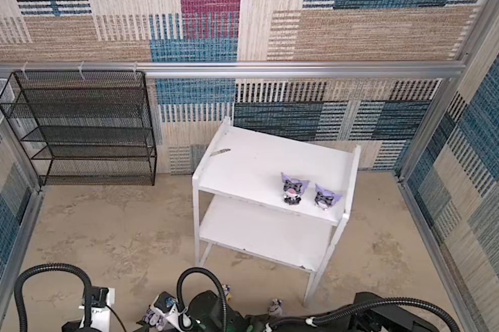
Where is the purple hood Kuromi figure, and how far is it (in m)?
(323, 199), 0.680 m
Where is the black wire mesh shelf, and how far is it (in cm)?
(78, 134), 114.0 cm
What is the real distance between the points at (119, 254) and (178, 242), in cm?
16.4
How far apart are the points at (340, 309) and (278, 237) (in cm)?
34.9
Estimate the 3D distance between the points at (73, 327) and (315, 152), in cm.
58.0
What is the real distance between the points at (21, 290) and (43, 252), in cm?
59.6
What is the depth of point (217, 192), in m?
0.744
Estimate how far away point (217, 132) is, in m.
0.824
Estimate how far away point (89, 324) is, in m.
0.574
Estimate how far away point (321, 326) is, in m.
0.552
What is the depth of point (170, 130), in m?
1.144
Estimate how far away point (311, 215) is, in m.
0.706
